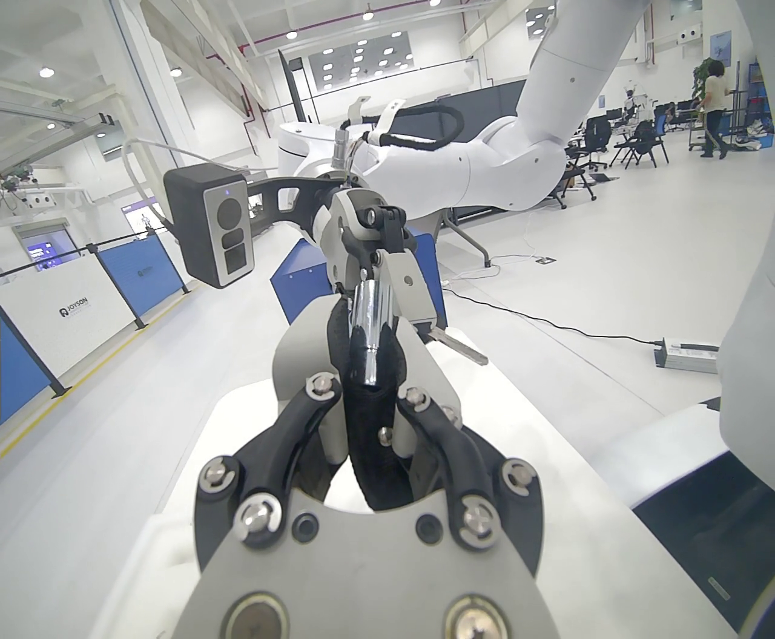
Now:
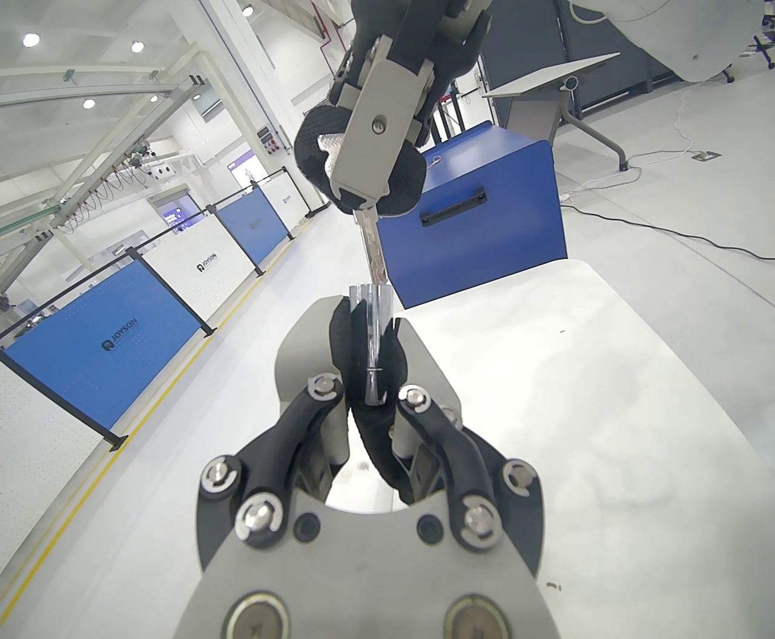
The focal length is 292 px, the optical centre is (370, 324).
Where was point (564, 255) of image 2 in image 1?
[445, 326]
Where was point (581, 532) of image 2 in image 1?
hidden
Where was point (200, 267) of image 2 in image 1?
[63, 312]
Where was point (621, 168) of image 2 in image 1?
[486, 265]
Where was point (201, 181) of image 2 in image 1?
[86, 218]
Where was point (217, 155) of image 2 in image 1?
[111, 195]
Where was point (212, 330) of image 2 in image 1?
[64, 389]
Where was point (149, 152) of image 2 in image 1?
[29, 178]
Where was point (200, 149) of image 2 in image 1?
[92, 186]
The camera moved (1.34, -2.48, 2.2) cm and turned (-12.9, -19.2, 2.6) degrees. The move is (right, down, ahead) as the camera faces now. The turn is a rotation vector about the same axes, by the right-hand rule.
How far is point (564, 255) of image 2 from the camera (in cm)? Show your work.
In image 1: (445, 326)
Lens distortion: small
Corrected for the turn = (445, 326) rotated by (12.9, 19.2, -2.6) degrees = (567, 247)
Parallax in y = 247 - 255 = -8 px, too small to triangulate
Depth by eye ≈ 63.1 cm
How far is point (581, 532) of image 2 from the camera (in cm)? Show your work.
In image 1: hidden, so can't triangulate
Depth by eye ≈ 25.6 cm
